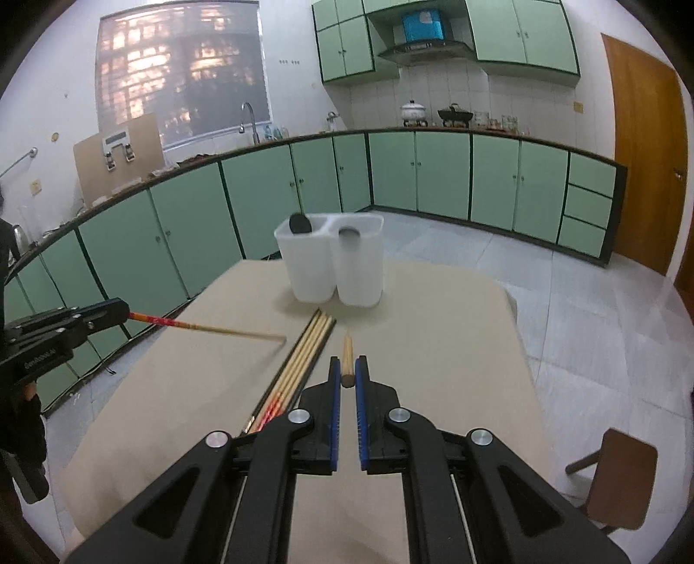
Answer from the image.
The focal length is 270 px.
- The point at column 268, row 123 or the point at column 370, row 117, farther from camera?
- It would be the point at column 370, row 117.
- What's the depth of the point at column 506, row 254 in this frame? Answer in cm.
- The point at column 506, row 254 sits about 152 centimeters away.
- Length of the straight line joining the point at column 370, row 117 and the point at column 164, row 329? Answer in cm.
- About 276 centimeters apart.
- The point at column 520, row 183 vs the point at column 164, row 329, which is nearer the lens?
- Should be the point at column 164, row 329.
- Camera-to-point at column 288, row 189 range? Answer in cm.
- Roughly 163 centimeters.
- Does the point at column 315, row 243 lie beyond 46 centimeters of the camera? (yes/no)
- No.
